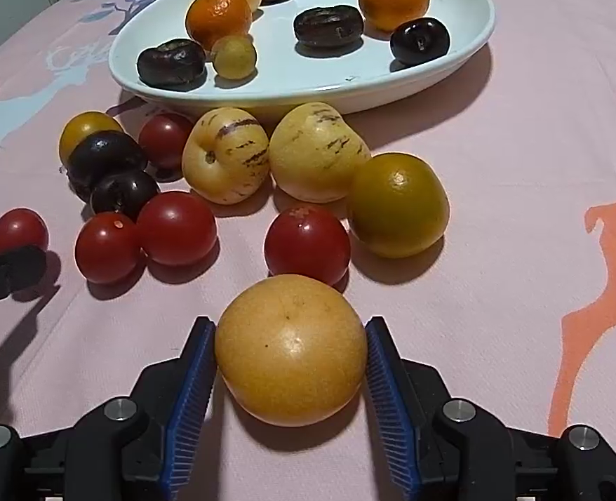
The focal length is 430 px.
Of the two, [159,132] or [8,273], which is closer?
[8,273]

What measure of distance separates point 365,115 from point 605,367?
0.162 meters

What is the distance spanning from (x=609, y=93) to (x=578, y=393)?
7.36 inches

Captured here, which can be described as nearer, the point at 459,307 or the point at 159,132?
the point at 459,307

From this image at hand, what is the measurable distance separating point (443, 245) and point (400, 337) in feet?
0.137

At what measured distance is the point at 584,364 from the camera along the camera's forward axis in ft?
0.394

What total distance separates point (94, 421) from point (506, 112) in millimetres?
222

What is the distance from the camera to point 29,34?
0.419 metres

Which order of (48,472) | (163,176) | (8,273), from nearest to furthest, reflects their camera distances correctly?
(48,472) < (8,273) < (163,176)

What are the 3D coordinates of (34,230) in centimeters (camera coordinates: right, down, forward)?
(-11.5, -0.7, 15.6)

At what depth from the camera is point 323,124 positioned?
0.522ft

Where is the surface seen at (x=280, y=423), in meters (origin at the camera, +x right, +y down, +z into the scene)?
(-0.007, 0.046, 0.108)

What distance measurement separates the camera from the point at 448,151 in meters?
0.189

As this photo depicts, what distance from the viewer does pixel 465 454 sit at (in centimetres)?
6.9

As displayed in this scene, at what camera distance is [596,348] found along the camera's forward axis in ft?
0.401

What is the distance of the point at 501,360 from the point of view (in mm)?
128

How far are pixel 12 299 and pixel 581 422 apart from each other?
236 mm

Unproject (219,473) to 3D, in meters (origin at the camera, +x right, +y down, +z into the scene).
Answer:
(-0.026, 0.069, 0.118)

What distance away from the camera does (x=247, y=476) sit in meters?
0.117

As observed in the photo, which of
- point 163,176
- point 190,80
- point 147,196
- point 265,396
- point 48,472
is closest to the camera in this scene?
point 48,472

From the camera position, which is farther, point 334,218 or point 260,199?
point 260,199

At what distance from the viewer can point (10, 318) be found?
0.164 metres

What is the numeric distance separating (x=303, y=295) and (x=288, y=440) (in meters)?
0.047
